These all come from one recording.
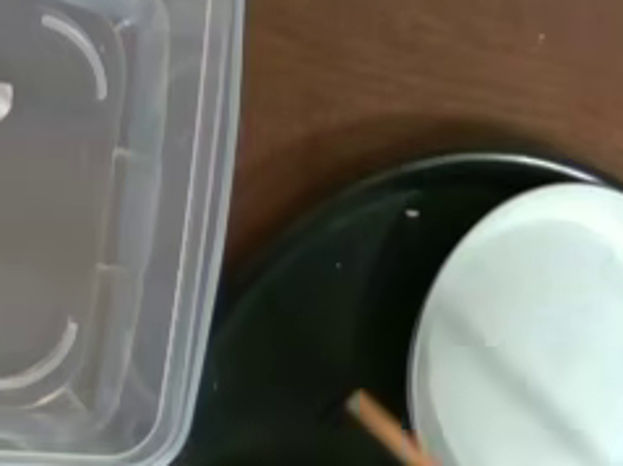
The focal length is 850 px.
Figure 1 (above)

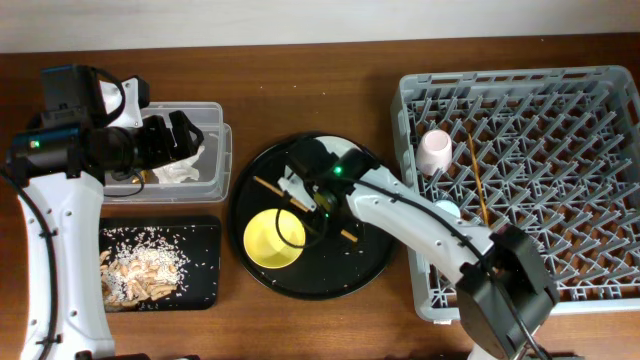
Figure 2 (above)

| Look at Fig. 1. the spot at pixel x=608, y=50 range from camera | 0.466 m |
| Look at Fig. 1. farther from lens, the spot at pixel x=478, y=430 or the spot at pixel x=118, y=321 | The spot at pixel x=478, y=430 |
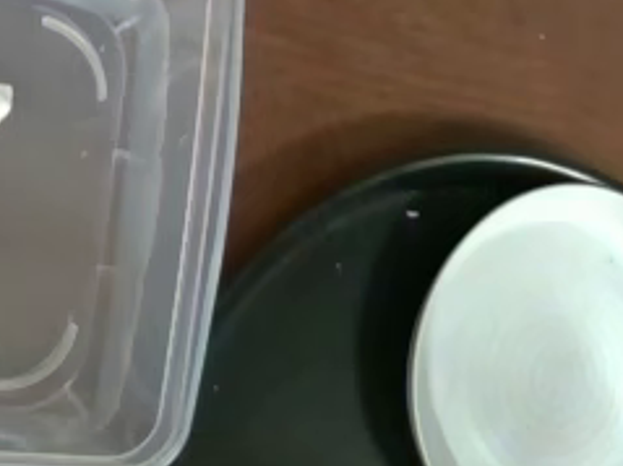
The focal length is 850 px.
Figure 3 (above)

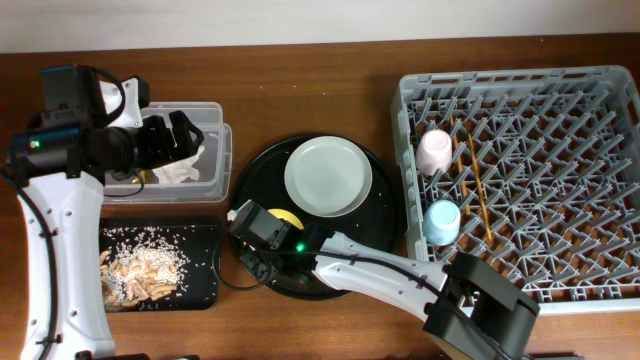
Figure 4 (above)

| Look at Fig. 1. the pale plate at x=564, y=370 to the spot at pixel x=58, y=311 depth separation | 0.096 m |
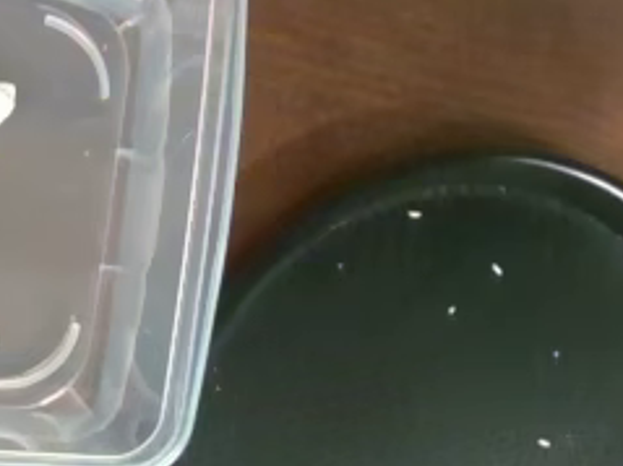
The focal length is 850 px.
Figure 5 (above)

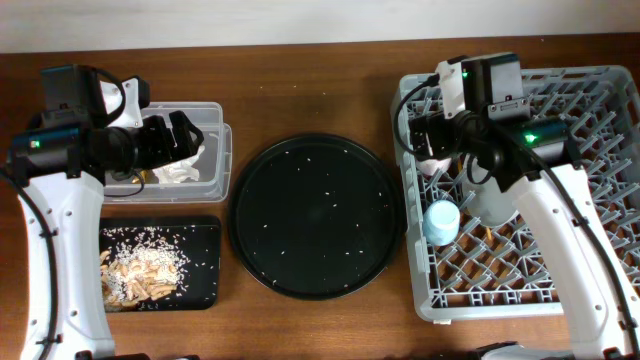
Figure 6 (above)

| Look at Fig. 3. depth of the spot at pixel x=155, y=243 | 0.317 m |
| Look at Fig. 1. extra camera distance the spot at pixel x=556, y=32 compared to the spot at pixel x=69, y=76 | 0.112 m |
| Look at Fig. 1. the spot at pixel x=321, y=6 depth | 0.399 m |
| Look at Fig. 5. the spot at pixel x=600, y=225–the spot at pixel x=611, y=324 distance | 0.051 m |
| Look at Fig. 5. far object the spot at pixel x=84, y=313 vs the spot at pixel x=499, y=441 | The spot at pixel x=499, y=441 |
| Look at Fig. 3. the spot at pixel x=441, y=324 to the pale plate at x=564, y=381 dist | 0.078 m |
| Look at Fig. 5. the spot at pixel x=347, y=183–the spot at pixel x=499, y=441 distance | 0.145 m |
